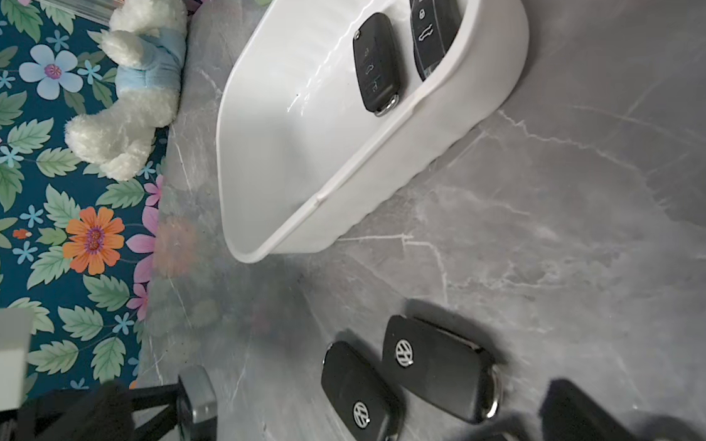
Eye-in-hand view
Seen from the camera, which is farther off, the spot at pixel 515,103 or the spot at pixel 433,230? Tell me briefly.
Farther: the spot at pixel 433,230
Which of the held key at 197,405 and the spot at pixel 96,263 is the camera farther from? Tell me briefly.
the spot at pixel 96,263
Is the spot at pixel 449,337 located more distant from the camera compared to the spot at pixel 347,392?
No.
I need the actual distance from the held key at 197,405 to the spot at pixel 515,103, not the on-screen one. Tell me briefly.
~219 mm
